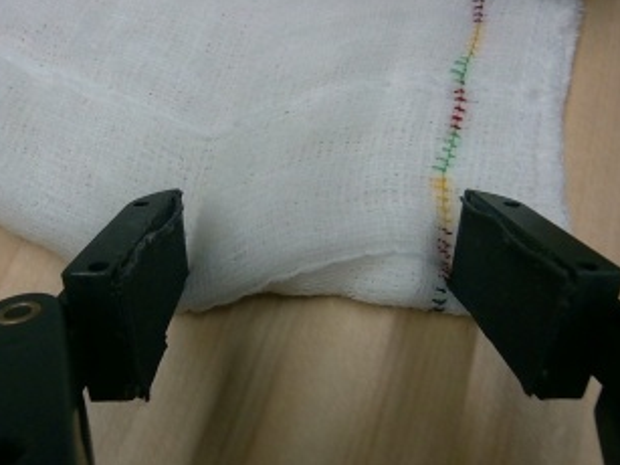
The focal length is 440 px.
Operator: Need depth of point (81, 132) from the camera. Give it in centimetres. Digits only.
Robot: 12.1
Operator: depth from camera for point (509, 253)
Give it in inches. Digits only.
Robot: 3.2
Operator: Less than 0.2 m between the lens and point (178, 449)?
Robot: Yes
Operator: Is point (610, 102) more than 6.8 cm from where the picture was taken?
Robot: Yes
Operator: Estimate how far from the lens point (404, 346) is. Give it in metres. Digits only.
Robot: 0.104
